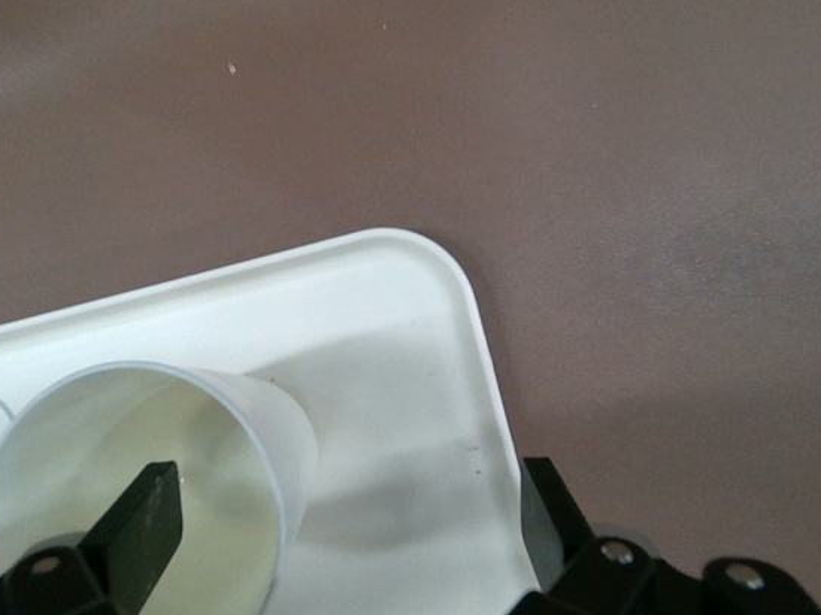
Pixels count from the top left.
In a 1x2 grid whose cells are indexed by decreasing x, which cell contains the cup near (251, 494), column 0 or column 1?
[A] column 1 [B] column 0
[A] column 1

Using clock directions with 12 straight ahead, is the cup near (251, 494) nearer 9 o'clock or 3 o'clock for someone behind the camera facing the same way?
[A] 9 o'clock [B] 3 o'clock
[A] 9 o'clock

